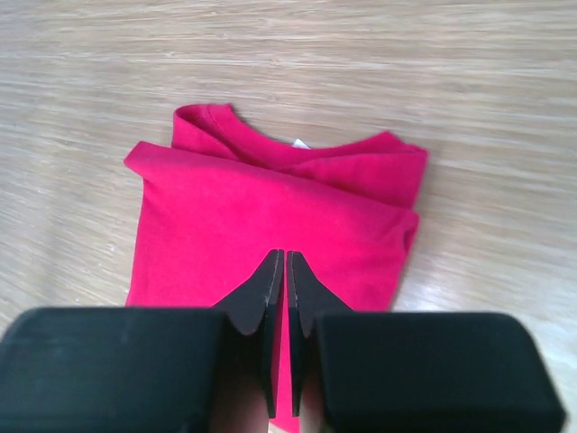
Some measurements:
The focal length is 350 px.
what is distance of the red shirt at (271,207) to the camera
The red shirt at (271,207) sits 26.8 cm from the camera.
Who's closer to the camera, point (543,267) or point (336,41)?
Comparing point (543,267) with point (336,41), the nearer to the camera is point (543,267).
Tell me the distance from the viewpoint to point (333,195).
Point (333,195) appears at a camera distance of 24.5 cm.
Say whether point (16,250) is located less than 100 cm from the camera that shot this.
yes
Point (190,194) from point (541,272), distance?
The distance separating point (190,194) and point (541,272) is roughly 26.0 cm.
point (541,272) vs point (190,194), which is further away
Of point (541,272) and point (190,194), the one with the larger depth is point (190,194).
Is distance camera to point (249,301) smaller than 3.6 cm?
no
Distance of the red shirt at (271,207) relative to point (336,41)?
The Euclidean distance from point (336,41) to the red shirt at (271,207) measures 13.8 cm.
